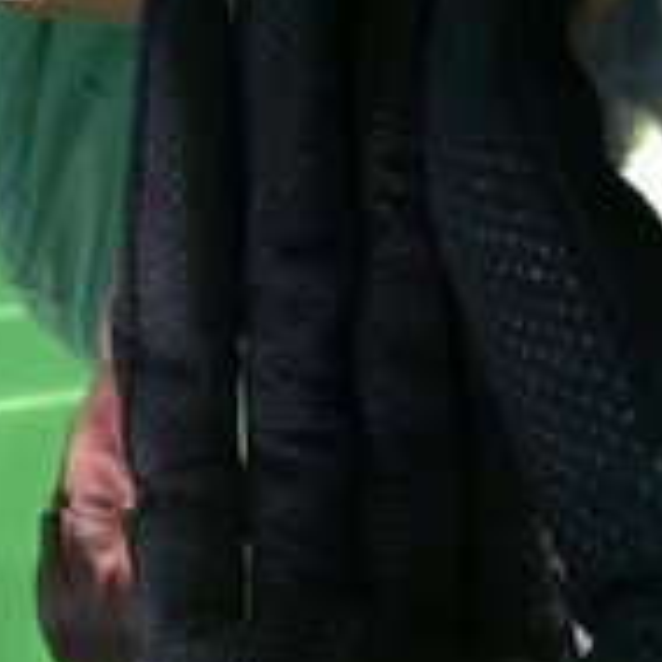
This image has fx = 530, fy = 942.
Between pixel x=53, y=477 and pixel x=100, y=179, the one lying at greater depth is pixel x=53, y=477.
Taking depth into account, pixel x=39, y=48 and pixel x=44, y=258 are 13.9 centimeters apart.
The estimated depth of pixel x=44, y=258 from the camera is 64.6 centimeters.
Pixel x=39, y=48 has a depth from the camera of 62.7 centimeters.
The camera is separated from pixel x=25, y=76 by 62.3 centimeters.
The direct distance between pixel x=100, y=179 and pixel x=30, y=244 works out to 9.2 centimeters.
